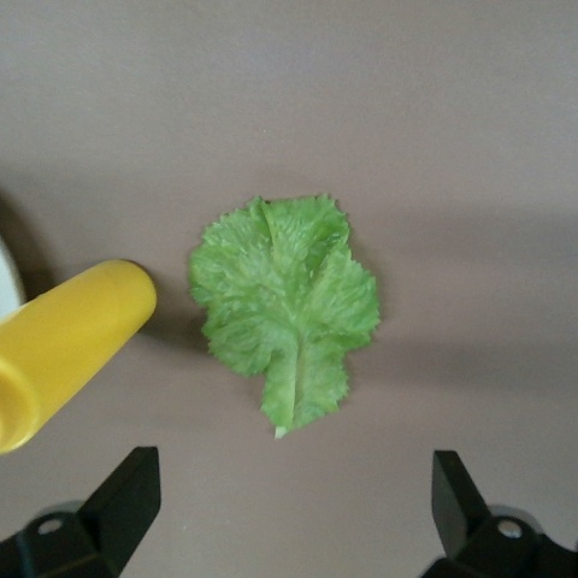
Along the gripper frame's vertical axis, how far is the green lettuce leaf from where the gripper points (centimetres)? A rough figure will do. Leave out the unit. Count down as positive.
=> -5
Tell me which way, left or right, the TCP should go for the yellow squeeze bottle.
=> left
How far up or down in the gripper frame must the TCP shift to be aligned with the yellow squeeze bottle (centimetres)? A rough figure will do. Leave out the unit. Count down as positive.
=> -3
